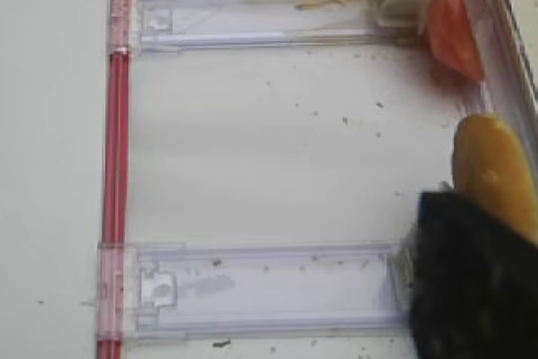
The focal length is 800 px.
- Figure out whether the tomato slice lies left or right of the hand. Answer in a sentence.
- For alignment with the tomato slice, the direction of travel is right.
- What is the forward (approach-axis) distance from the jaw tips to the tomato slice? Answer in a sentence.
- Moving straight along its axis, the tool tip reaches the level of the tomato slice after 23.1 cm.
